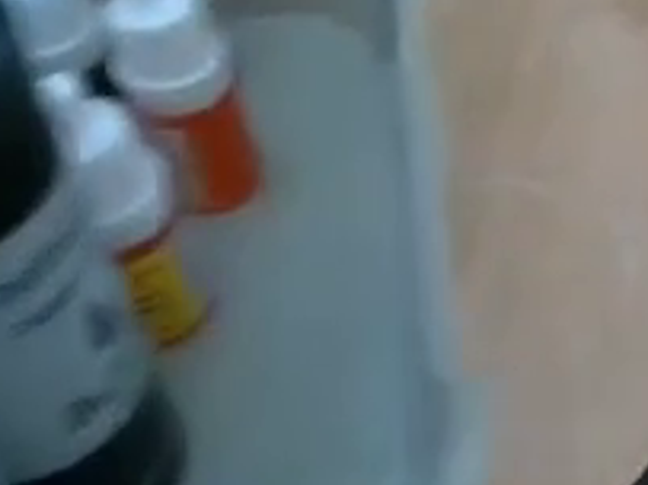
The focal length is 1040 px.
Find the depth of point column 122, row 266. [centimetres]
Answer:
17.8 cm
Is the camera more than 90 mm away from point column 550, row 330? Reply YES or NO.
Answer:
YES
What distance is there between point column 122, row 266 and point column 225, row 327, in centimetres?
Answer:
2.2 cm
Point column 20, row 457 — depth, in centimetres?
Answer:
14.7 cm
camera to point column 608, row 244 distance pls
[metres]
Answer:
0.193 m
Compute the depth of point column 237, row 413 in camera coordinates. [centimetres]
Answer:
17.7 cm
